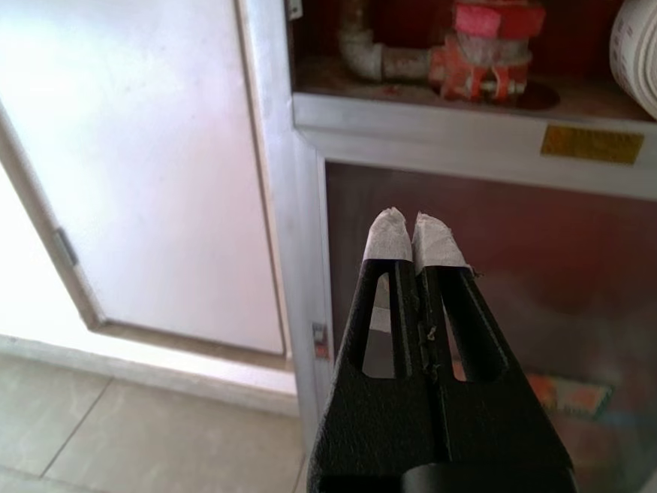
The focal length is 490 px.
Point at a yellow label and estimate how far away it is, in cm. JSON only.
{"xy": [601, 146], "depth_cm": 48.7}
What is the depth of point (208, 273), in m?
1.064
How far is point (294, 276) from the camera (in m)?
0.702
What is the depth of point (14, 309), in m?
1.272
